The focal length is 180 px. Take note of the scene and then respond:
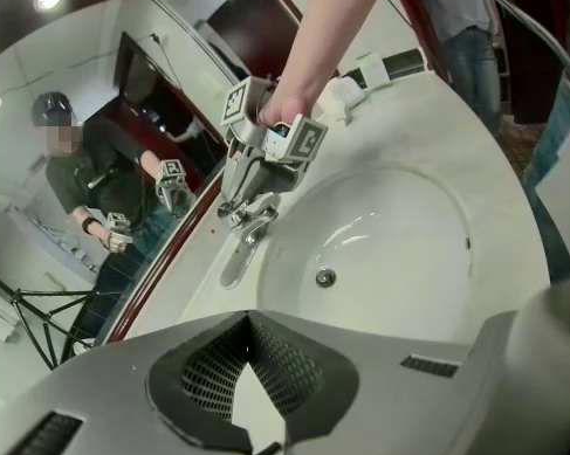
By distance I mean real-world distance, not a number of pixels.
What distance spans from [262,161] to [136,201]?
872mm

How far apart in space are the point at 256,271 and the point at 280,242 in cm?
9.5

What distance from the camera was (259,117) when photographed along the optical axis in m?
0.216

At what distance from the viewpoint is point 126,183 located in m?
0.676

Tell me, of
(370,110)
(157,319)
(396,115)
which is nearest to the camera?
(157,319)

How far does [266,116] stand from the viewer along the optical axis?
0.212 m

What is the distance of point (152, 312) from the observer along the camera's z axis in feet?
0.989

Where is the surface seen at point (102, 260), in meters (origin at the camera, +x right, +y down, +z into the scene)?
(-2.012, 0.401, 1.325)

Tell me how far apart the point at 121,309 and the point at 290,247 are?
0.415 meters

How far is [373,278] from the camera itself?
0.383 metres

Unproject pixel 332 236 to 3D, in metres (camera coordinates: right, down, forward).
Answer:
(0.131, 0.026, 0.487)

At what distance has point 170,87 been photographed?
0.842 m

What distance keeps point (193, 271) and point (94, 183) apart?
78.7 centimetres

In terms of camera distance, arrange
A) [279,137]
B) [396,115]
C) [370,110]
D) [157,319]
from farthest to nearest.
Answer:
[370,110] → [396,115] → [157,319] → [279,137]

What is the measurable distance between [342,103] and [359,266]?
53.7 cm

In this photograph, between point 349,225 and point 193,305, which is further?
point 349,225

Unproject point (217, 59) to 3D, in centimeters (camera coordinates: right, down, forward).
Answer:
(-30.0, -86.4, 63.9)

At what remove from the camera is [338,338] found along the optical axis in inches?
2.82

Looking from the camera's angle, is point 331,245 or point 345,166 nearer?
point 345,166

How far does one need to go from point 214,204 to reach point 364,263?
400mm

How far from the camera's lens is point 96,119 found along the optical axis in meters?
0.501

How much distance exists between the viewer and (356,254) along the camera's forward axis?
1.444ft
